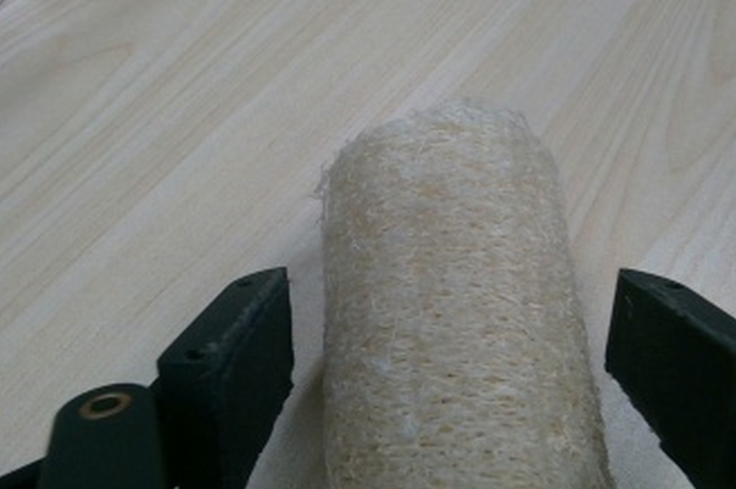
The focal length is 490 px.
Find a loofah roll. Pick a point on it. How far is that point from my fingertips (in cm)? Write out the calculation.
Where the fingertips would meet: pixel (450, 301), depth: about 11.4 cm
Loofah roll: pixel (461, 337), depth: about 7.1 cm
Ahead = object depth - fingertip depth = 7.1 - 11.4 = -4.3 cm
Right of the fingertips: about -0.2 cm
Down from the fingertips: about 0.2 cm
Straight-line distance = sqrt(ahead^2 + right^2 + down^2) = sqrt((-4.3)^2 + (-0.2)^2 + 0.2^2) = 4.3 cm
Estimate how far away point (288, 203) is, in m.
0.136
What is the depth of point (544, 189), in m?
0.087
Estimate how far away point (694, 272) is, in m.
0.129
